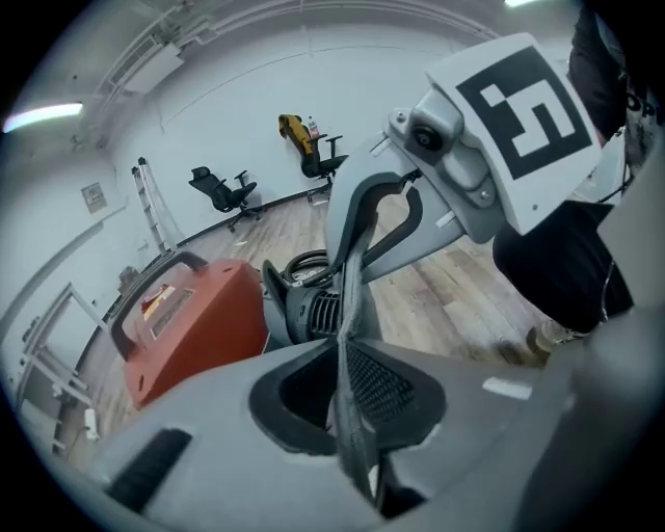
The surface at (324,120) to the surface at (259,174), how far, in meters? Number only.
1.28
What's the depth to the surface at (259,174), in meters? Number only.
2.12
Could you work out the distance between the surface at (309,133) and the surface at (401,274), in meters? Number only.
2.11
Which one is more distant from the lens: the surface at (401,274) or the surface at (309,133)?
surface at (309,133)
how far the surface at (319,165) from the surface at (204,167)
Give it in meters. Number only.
1.88
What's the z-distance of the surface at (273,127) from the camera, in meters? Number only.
1.76
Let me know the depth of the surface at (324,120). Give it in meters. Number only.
1.80
